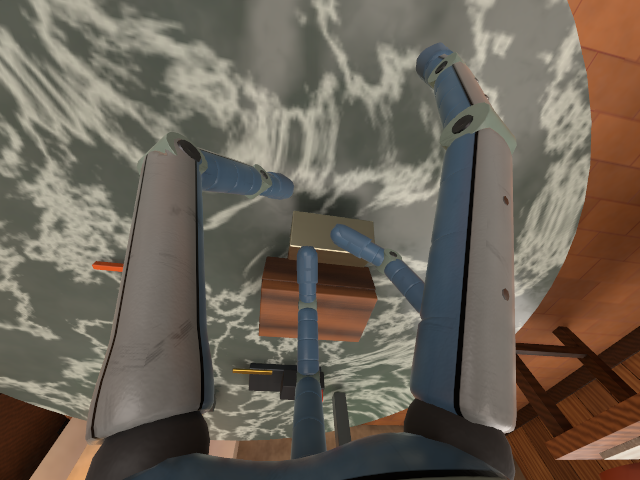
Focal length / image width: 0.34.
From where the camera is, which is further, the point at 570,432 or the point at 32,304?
the point at 570,432

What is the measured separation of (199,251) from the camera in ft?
0.18

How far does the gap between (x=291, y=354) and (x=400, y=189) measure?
1.350 feet

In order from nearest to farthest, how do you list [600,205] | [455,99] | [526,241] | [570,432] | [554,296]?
[455,99]
[526,241]
[570,432]
[600,205]
[554,296]

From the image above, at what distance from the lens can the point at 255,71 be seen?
0.788 feet

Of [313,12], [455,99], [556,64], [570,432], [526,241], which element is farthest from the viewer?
[570,432]

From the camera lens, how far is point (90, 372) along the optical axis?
52.2cm

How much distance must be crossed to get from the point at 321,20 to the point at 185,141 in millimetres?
232

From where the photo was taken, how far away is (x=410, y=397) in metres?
0.67

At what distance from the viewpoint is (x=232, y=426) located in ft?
2.35

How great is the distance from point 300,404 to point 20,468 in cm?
357.7

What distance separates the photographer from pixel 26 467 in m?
2.03

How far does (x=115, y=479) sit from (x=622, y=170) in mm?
1975

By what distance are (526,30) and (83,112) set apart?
0.46 m

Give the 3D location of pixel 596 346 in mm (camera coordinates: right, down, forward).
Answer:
(2457, 946, 2131)

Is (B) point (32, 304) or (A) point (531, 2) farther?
(B) point (32, 304)

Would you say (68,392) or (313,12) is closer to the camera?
(313,12)

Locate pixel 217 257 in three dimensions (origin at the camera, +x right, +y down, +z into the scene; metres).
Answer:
(-0.156, 0.027, 0.366)

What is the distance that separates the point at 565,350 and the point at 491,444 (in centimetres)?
254.3

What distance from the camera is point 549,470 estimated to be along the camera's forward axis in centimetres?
250.0

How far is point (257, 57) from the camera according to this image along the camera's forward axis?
0.23 m

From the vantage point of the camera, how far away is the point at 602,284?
1.67 meters

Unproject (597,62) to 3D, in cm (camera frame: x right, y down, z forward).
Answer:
(109.1, -69.8, 94.3)
